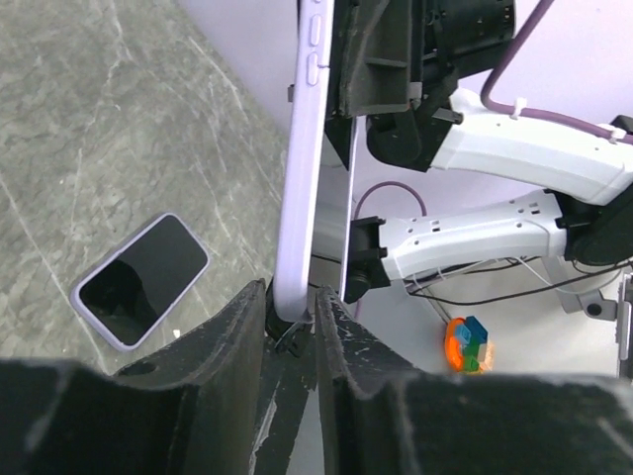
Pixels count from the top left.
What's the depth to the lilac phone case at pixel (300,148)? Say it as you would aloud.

One hundred forty-five millimetres.

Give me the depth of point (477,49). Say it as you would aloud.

Three hundred four millimetres.

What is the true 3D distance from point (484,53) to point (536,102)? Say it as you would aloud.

Four hundred thirty-eight millimetres.

